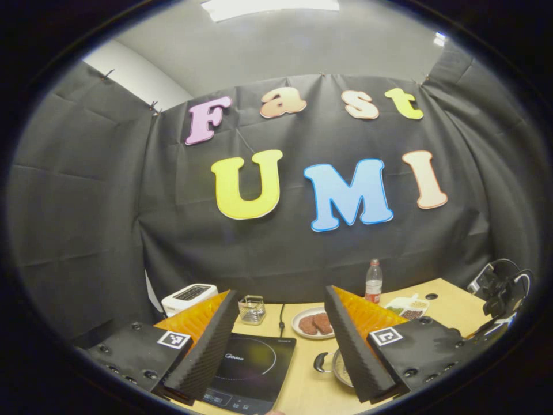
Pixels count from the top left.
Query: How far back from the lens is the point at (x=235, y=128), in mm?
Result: Around 928 millimeters
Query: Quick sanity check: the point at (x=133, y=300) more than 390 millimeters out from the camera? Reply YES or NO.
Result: YES
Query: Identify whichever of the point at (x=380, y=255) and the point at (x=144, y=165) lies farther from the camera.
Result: The point at (x=144, y=165)
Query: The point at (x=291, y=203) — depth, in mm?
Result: Around 775 millimeters
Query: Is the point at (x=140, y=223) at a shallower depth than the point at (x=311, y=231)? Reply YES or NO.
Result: NO
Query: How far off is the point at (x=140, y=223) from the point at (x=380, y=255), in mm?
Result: Around 1270 millimeters
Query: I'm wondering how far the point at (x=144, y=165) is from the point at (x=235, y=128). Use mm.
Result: Around 683 millimeters
